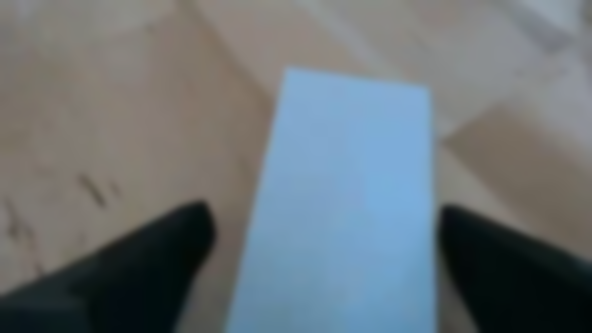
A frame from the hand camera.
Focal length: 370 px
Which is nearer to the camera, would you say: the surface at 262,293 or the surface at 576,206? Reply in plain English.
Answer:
Between the surface at 576,206 and the surface at 262,293, the nearer to the camera turns out to be the surface at 262,293.
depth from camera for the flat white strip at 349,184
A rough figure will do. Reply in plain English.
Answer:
In this image, the depth of the flat white strip at 349,184 is roughly 104 mm.
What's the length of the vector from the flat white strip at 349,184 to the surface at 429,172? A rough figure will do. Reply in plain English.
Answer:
Going straight from the flat white strip at 349,184 to the surface at 429,172 covers 24 mm.
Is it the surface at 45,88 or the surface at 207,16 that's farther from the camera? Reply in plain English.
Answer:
Of the surface at 45,88 and the surface at 207,16, the more distant from the viewpoint is the surface at 207,16.
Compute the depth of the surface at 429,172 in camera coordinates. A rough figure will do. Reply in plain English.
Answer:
In this image, the depth of the surface at 429,172 is roughly 108 mm.
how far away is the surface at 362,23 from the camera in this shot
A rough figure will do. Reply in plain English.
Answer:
In camera coordinates, the surface at 362,23 has a depth of 150 mm.
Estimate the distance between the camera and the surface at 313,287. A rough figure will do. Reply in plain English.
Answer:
The range from the camera to the surface at 313,287 is 91 mm.
